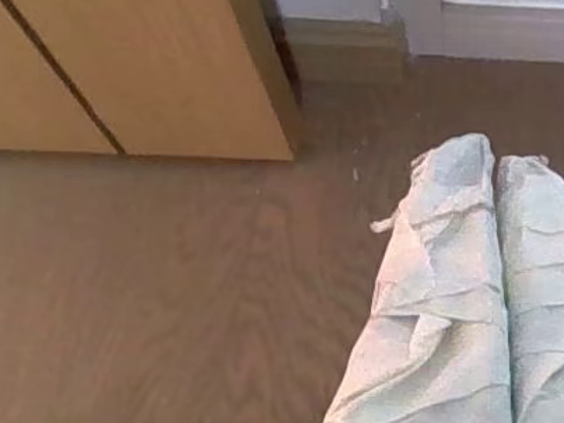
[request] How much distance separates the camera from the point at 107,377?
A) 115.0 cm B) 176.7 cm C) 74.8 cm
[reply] C) 74.8 cm
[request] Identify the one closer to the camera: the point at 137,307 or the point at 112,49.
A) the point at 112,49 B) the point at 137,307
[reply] A) the point at 112,49
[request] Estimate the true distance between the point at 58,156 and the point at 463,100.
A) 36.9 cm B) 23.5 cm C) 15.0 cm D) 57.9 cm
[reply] A) 36.9 cm
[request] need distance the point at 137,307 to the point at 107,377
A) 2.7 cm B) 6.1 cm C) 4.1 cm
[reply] B) 6.1 cm
